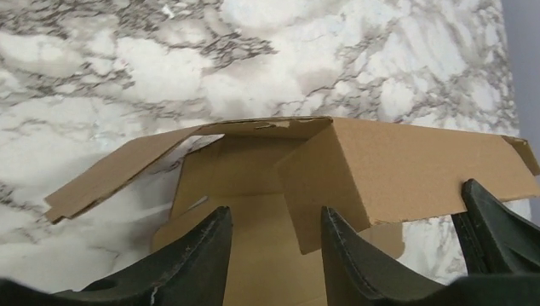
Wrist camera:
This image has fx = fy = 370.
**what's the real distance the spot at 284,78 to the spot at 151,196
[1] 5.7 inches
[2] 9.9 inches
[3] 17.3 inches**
1

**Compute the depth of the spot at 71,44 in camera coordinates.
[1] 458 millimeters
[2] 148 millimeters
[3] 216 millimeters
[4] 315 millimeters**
3

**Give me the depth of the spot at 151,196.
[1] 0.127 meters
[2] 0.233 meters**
2

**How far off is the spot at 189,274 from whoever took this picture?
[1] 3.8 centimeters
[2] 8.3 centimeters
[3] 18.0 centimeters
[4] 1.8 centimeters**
2

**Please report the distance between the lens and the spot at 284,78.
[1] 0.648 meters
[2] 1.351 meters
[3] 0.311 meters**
3

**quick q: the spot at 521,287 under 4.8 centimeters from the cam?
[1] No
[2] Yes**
2

